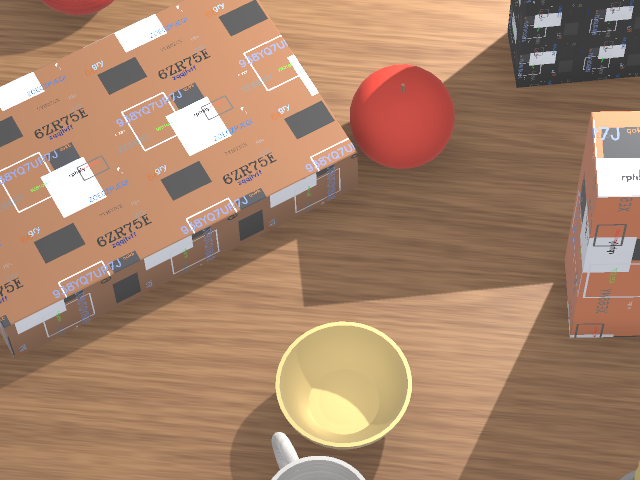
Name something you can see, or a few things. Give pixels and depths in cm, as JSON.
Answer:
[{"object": "bowl", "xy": [343, 385], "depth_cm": 167.8}]

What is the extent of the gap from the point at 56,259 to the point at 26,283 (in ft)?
0.095

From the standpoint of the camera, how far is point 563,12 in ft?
5.591

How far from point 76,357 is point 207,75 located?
243 millimetres

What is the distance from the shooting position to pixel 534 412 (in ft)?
5.479

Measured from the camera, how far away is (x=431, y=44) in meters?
1.819

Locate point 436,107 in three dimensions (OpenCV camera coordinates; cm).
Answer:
(8.9, -10.2, 171.3)

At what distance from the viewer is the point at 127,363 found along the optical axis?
1.694 meters

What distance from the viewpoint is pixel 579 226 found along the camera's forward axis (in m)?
1.613

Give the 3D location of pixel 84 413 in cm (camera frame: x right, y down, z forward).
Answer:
(-17.7, 13.0, 167.6)

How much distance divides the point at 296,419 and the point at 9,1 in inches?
17.76

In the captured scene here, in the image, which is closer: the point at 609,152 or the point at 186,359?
the point at 609,152

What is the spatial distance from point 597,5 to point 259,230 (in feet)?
1.021

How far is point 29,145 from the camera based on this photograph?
5.632ft

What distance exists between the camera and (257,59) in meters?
1.749

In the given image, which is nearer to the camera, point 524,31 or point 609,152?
point 609,152

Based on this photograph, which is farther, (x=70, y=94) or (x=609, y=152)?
(x=70, y=94)

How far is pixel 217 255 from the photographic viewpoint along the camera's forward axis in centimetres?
173.1
